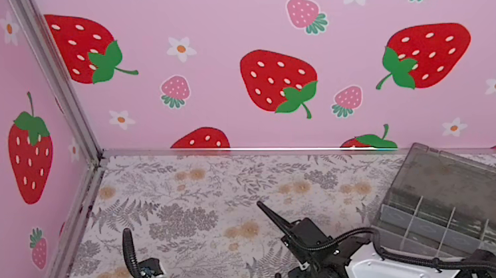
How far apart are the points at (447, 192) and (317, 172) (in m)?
0.315
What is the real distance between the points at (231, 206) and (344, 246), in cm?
44.4
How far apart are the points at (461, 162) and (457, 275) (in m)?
0.701
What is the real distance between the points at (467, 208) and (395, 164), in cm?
20.7
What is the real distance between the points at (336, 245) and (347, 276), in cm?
7.4
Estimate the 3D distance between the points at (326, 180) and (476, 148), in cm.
42.1
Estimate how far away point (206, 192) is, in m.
1.155
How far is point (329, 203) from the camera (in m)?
1.137
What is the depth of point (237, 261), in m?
1.034
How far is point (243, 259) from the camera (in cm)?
103.7
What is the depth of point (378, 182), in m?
1.181
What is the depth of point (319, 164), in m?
1.218
